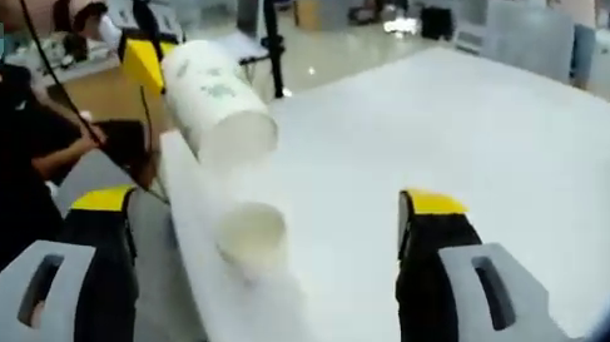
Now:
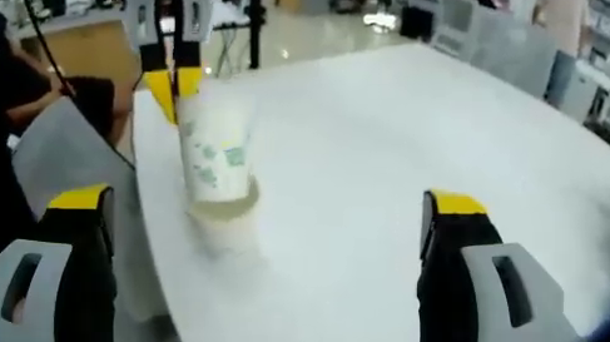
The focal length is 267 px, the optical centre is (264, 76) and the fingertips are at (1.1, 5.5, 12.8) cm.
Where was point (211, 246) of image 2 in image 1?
[245, 271]
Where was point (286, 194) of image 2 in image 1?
[314, 216]
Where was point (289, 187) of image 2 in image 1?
[318, 210]
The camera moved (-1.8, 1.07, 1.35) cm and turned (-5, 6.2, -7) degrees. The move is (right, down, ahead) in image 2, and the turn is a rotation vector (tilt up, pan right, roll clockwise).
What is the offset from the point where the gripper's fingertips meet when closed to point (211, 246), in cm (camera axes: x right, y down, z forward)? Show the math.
In image 1: (245, 271)
Lens distortion: significant, but it mostly cancels in the depth
Corrected for the turn = (245, 271) rotated by (5, -6.2, 7) degrees = (196, 235)
Disparity in x = 196 - 211 = -15 px
Pixels from centre = 196 - 264 = -68 px
Depth = (focal length × move right - pixels from centre × move ahead) / disparity = (267 × (-1.8) - (-68) × 1.35) / (-15) = (-480.6 - (-91.8)) / (-15) = -388.8 / (-15) = 25.9 cm
Right of the camera ≈ -6.2 cm
Down from the camera ≈ 19.7 cm
From the fingertips = (right, down, depth) - fingertips = (-6.2, 19.7, 25.9) - (1.1, 5.5, 12.8) = (-7.3, 14.2, 13.1) cm
Would the fingertips close on that exact spot? no
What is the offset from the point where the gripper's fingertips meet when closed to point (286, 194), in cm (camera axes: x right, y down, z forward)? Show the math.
In image 1: (314, 216)
Lens distortion: too large to triangulate
Estimated depth ≈ 35.0 cm
Right of the camera ≈ 3.1 cm
Down from the camera ≈ 16.8 cm
From the fingertips = (right, down, depth) - fingertips = (3.1, 16.8, 35.0) - (1.1, 5.5, 12.8) = (2.0, 11.3, 22.2) cm
Would the fingertips close on that exact spot? no
